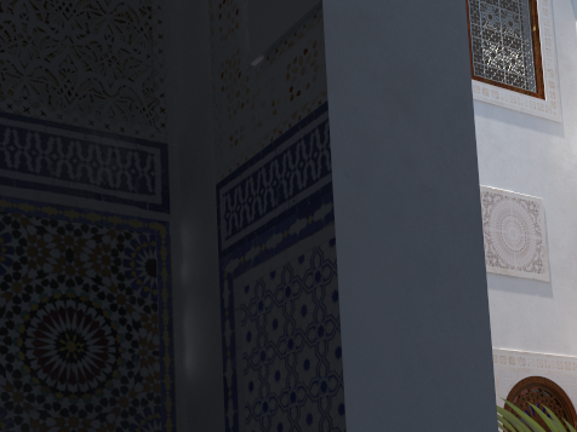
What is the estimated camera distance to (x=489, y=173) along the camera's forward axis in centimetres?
666

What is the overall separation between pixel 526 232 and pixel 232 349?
222 inches

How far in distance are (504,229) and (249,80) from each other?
5457 millimetres

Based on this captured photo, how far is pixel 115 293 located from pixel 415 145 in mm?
607

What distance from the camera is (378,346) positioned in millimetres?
799

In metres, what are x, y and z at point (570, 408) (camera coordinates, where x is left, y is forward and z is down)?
(-1.75, 6.42, 1.17)

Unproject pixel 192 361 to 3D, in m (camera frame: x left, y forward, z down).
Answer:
(0.12, 1.37, 0.19)

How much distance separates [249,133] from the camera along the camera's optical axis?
1283mm

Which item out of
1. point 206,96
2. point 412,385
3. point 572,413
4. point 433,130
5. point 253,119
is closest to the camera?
point 412,385

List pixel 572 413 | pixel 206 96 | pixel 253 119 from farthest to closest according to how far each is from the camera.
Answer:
pixel 572 413, pixel 206 96, pixel 253 119

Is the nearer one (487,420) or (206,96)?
(487,420)

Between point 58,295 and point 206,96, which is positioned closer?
point 58,295

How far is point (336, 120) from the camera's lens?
0.85 m

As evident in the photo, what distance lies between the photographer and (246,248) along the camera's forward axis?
125 centimetres

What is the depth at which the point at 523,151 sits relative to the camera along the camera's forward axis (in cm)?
688

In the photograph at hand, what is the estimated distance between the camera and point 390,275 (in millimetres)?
826

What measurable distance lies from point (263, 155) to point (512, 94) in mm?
5944

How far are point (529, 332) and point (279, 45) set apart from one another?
5466mm

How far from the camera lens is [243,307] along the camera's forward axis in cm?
124

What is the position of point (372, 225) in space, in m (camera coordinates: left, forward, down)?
(-0.06, 0.83, 0.01)

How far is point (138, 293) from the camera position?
1388 millimetres

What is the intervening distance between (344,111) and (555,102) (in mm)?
6578

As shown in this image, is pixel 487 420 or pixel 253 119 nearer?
pixel 487 420
